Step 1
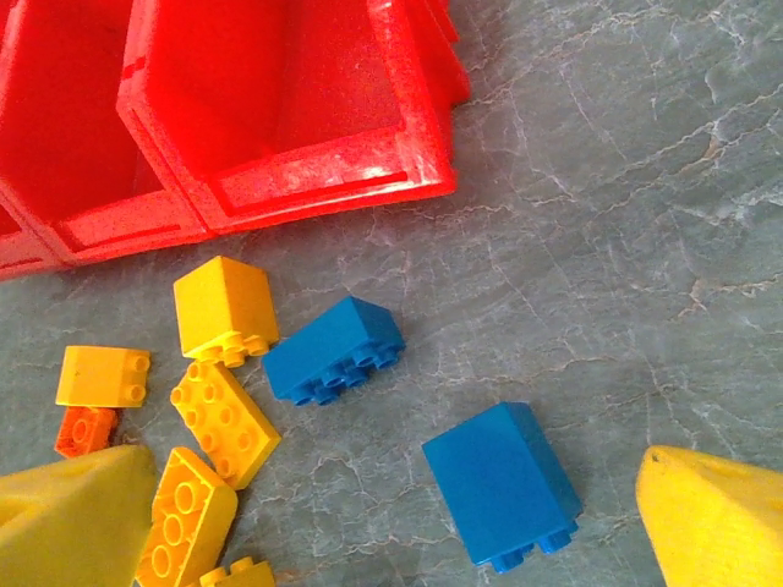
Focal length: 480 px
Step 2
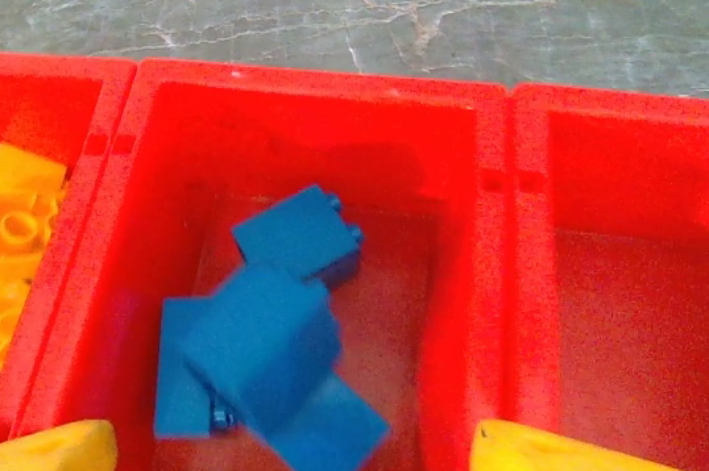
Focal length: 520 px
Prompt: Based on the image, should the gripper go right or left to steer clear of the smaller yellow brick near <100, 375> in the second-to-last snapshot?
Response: right

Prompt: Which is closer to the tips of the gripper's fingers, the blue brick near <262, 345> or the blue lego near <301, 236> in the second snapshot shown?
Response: the blue brick

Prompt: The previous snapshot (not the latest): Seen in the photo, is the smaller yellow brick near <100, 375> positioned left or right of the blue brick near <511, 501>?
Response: left

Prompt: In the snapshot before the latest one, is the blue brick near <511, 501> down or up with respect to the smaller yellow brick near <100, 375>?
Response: down

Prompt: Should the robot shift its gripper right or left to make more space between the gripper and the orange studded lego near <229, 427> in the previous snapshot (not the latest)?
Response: right

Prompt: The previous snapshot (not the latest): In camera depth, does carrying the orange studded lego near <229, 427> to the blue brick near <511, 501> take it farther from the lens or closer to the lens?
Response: closer

